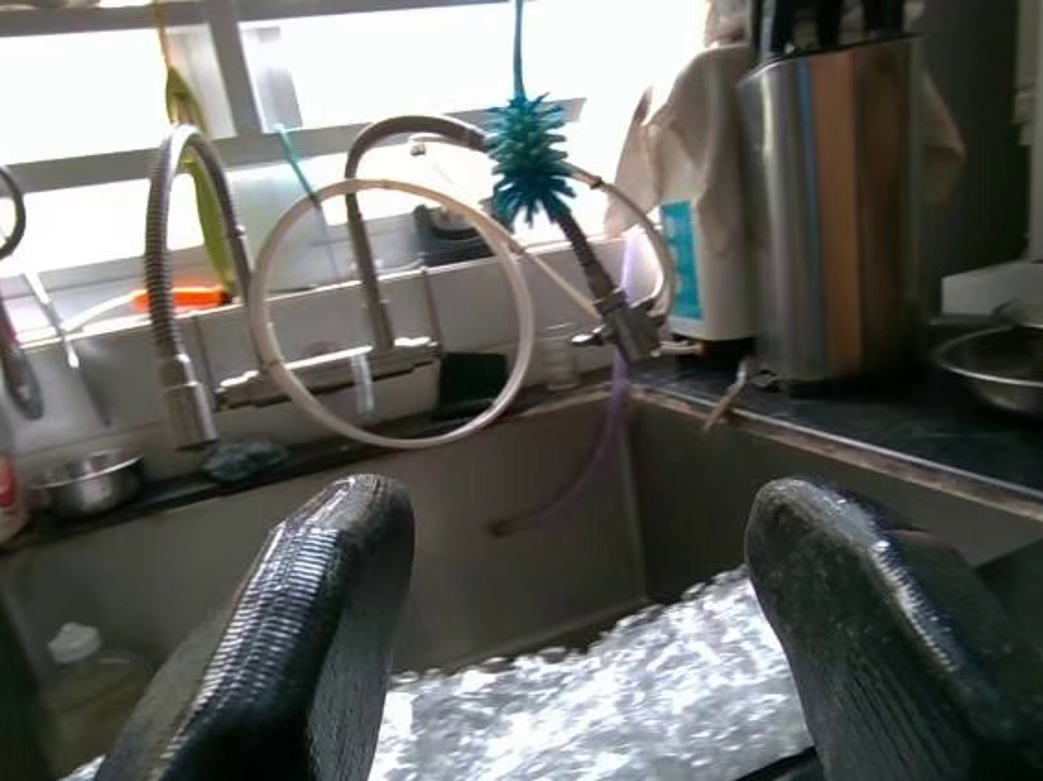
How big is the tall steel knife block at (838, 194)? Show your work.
Real size: about 22.2 cm
Edge pixels: (827, 52), (852, 376)
Apparent size = sqrt((852 - 827)^2 + (376 - 52)^2) = 325 px
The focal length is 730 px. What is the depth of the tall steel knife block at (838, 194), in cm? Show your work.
Distance from the camera = focal length * real size / apparent size = 730 * 22.2 / 325 = 49.9 cm
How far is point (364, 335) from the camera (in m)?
0.629
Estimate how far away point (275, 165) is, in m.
0.620
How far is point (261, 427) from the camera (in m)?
0.621
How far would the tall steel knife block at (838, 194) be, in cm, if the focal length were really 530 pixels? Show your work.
Distance from the camera = focal length * real size / apparent size = 530 * 22.2 / 325 = 36.2 cm
